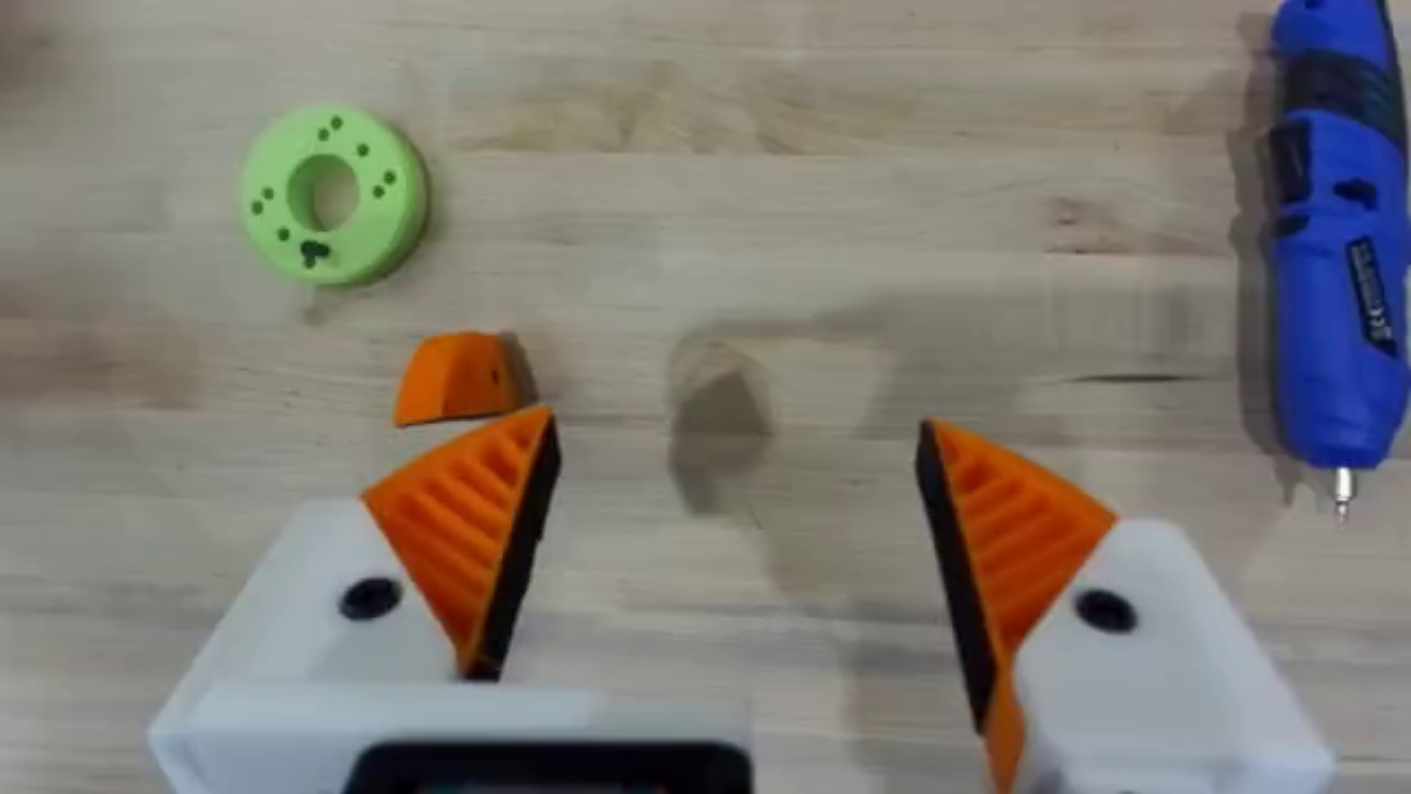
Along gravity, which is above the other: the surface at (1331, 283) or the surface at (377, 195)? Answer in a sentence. The one that's higher is the surface at (1331, 283).
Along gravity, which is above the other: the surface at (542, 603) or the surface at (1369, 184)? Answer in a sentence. The one that's higher is the surface at (1369, 184).
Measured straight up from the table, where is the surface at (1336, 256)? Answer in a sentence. Relative to the table, the height of the surface at (1336, 256) is 3.8 cm.
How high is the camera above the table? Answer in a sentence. The lens's height over the table is 39.5 cm.
